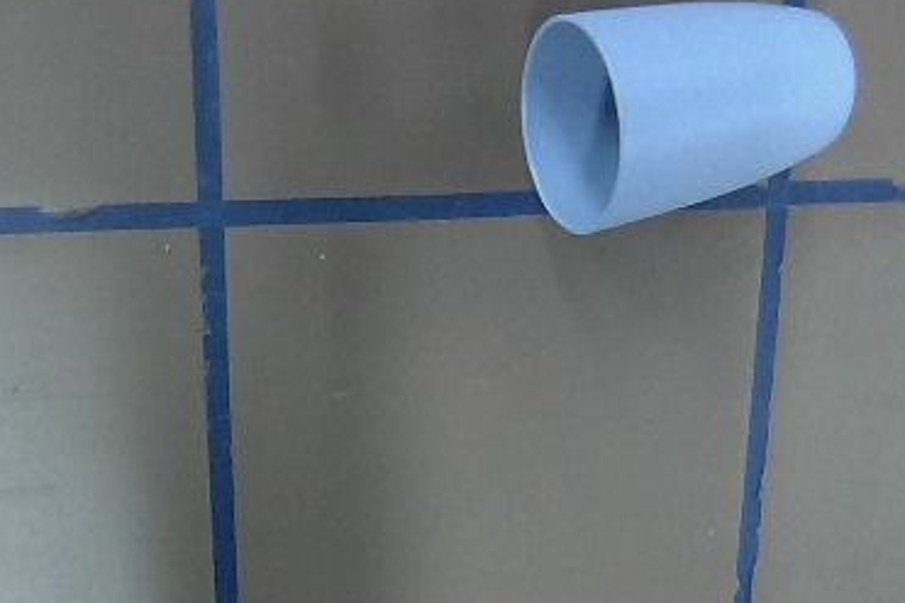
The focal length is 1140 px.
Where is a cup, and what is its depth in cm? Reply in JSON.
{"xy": [659, 108], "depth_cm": 38.6}
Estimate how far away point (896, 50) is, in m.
0.48
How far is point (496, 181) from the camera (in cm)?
45.9
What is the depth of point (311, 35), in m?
0.43
